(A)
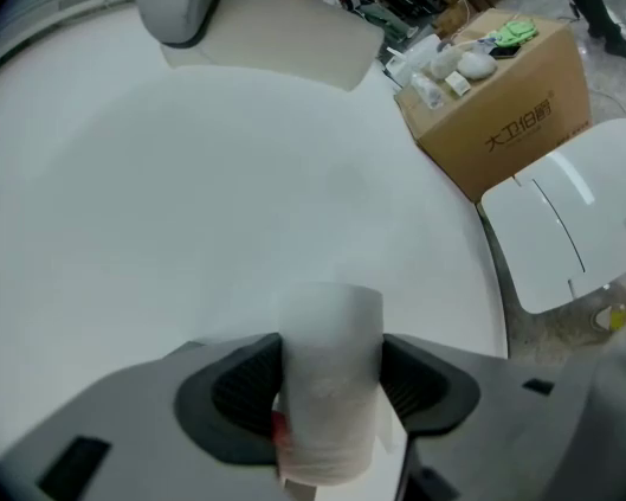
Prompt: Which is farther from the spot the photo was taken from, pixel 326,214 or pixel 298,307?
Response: Pixel 326,214.

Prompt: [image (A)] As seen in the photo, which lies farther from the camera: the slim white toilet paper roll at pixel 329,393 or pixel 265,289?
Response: Pixel 265,289.

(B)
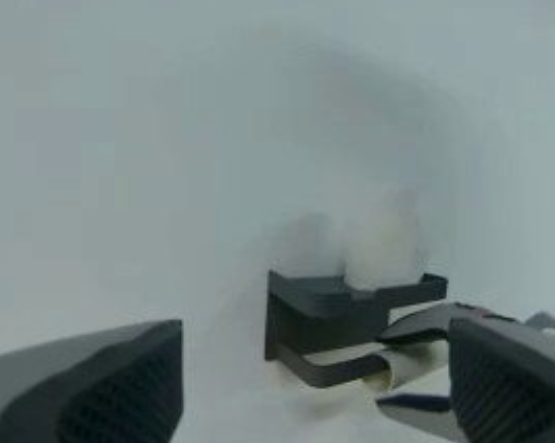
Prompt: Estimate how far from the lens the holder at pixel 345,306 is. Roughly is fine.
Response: 24 centimeters.

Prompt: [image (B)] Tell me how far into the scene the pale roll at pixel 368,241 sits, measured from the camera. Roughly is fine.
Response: 28 centimeters.

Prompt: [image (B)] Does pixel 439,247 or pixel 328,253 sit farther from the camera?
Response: Pixel 439,247.

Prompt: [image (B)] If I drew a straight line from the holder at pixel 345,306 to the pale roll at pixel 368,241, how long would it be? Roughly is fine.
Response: 7 centimeters.

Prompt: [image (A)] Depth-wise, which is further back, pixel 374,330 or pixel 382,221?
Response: Pixel 382,221.

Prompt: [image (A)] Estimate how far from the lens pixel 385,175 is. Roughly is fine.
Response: 33 centimeters.

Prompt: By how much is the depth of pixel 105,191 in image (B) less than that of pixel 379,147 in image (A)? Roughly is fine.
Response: 11 centimeters.

